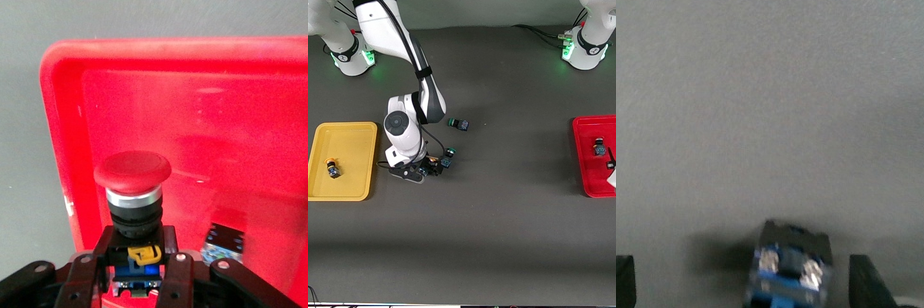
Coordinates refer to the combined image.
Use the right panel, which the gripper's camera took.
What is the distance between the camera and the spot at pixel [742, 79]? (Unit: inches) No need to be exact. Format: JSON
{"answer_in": 6}

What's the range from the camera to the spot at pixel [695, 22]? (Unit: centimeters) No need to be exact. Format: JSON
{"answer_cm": 16}

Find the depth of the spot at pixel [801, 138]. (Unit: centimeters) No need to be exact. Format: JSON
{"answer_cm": 17}

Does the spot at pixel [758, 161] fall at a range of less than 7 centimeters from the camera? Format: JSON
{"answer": false}

